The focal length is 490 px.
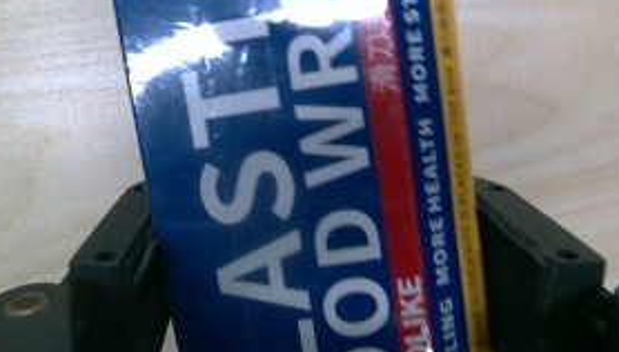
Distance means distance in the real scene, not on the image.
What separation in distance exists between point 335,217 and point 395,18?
0.031 m

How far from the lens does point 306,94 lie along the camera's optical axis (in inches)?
2.86

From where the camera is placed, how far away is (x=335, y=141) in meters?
0.073

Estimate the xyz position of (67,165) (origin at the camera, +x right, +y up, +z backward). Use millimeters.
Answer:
(-62, 3, -118)

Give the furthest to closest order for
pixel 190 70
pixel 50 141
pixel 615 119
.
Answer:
pixel 615 119
pixel 50 141
pixel 190 70

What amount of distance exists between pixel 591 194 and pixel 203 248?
4.48 inches

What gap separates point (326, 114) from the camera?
7.3 centimetres

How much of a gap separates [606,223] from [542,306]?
82mm

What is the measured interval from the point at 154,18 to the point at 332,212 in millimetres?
40

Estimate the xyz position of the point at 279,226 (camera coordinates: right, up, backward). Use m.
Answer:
(-0.005, -0.008, -0.074)

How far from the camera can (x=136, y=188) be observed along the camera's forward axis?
9.3 centimetres

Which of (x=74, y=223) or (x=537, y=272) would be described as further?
(x=74, y=223)

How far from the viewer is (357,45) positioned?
2.85 inches

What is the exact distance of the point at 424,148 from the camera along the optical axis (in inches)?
2.97

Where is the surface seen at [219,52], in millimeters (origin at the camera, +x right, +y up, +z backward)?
(-14, 18, -72)

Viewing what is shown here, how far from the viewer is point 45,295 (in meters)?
0.065

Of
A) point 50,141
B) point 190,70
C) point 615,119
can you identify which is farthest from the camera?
point 615,119

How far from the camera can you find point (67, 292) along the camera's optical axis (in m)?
0.066

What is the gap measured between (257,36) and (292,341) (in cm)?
4.7

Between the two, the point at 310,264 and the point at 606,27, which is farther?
the point at 606,27

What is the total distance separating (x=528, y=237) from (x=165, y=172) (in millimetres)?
58

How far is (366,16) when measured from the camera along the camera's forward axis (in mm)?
72

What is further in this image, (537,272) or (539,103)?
(539,103)
